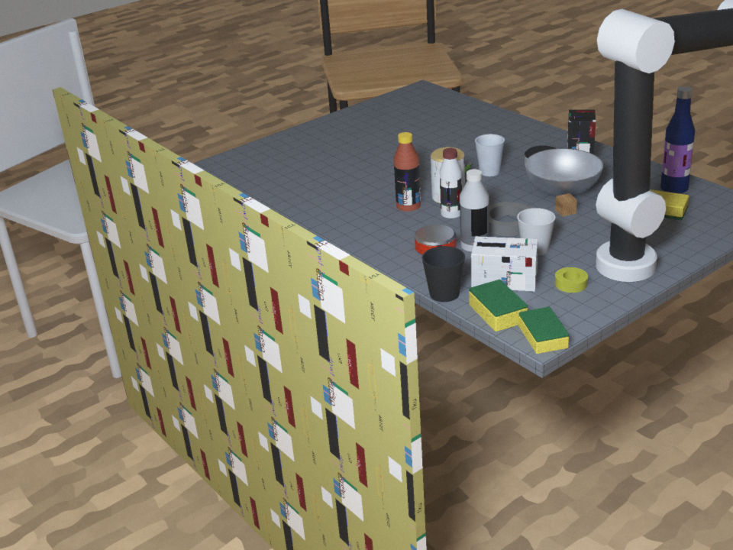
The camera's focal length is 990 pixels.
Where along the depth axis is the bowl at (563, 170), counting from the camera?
7.4ft
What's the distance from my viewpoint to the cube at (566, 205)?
6.9ft
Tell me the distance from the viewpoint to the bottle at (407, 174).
7.0ft
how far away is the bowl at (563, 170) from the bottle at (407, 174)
1.3ft
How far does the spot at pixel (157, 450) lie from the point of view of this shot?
8.2ft
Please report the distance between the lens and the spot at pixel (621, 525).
7.1ft
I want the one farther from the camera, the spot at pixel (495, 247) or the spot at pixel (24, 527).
The spot at pixel (24, 527)
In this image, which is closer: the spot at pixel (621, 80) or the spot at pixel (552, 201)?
The spot at pixel (621, 80)
